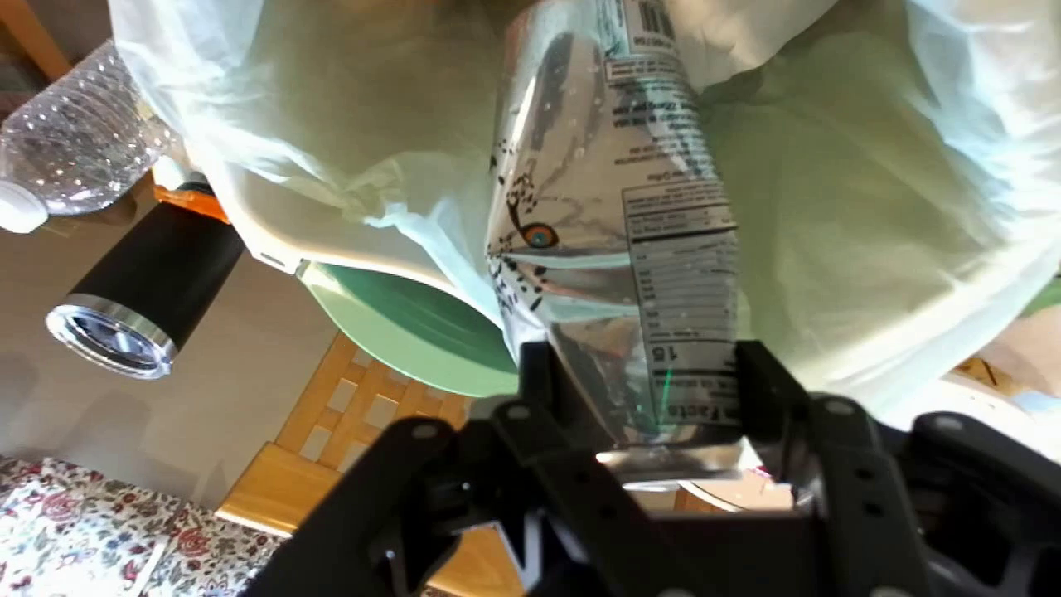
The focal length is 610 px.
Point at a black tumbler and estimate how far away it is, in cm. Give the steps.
Location: (152, 285)
Opposite edges: (96, 363), (191, 208)
Apparent span = √((191 − 96)² + (363 − 208)²) = 182 px
Real span ≈ 14.8 cm
Depth = focal length × real span ÷ apparent span = 610 × 14.8 ÷ 182 = 49.6 cm
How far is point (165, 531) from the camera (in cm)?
114.7
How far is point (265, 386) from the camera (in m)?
1.38
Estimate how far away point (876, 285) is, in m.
0.21
